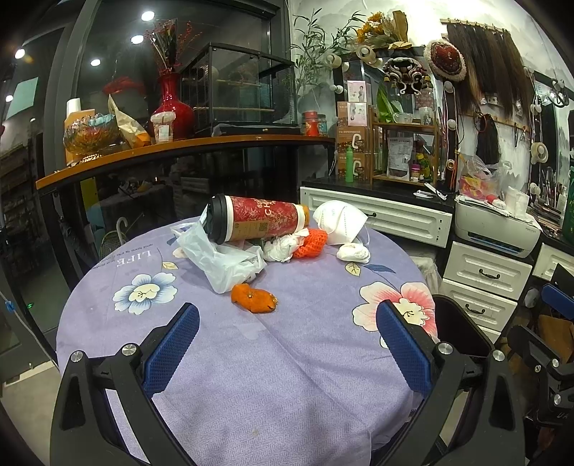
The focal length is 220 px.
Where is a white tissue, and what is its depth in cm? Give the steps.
Position in the image: (280, 250)
Edges: (283, 235), (290, 258)
Size in pixels = √((290 - 283)² + (258 - 235)²) = 24 px
Physical size ≈ 4.5 cm
Distance = focal length · physical size / size in pixels = 220 · 4.5 / 24 = 41.2 cm
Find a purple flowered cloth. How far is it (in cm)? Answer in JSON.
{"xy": [304, 382], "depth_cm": 19.2}
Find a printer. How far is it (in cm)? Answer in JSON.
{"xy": [471, 220], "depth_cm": 61.2}
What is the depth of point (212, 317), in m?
0.288
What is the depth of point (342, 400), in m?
0.167
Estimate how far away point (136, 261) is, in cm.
44.5
